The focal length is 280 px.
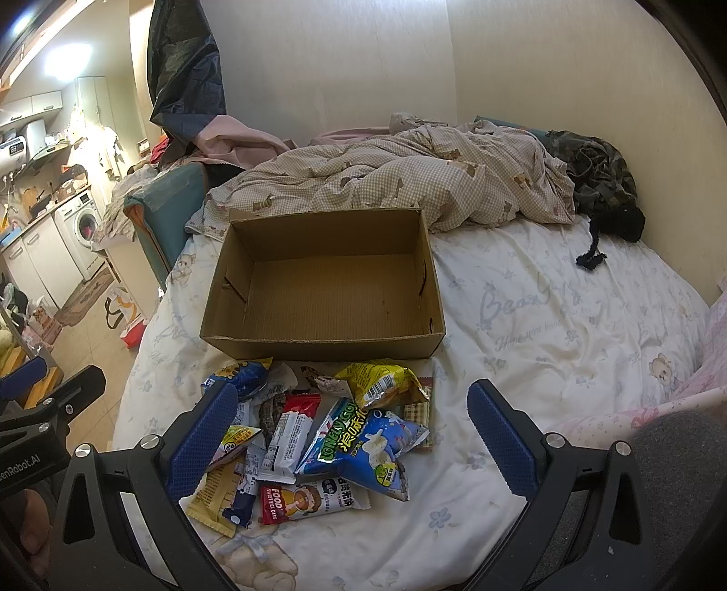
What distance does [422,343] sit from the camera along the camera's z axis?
0.293 m

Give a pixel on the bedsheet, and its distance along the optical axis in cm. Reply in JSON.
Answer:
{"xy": [523, 300], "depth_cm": 38.0}

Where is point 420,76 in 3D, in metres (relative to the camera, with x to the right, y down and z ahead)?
(0.425, -1.412, 1.294)

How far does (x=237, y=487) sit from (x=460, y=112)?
2057mm

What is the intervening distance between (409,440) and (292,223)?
0.310 metres

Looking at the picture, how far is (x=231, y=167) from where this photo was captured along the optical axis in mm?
906

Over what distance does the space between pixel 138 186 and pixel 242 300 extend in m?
0.714

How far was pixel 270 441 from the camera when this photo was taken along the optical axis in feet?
0.883

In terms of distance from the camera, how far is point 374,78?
4.229 feet

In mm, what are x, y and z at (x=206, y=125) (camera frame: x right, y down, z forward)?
(-552, -672, 801)

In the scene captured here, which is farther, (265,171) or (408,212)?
(265,171)

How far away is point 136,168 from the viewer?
30.40 inches

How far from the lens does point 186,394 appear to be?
1.049 ft

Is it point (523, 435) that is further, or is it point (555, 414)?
point (555, 414)

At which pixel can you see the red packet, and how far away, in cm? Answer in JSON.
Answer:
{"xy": [313, 500], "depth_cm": 20.6}

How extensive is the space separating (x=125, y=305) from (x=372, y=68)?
1.913 metres

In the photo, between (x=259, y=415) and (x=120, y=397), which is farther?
(x=120, y=397)

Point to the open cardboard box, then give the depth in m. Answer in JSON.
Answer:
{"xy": [317, 346], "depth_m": 0.289}

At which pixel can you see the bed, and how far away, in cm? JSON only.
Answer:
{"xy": [568, 328], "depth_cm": 31.5}

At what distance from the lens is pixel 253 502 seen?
0.682ft

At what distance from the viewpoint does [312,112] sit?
4.540ft

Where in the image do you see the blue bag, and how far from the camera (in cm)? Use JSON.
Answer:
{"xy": [364, 443], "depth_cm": 21.7}
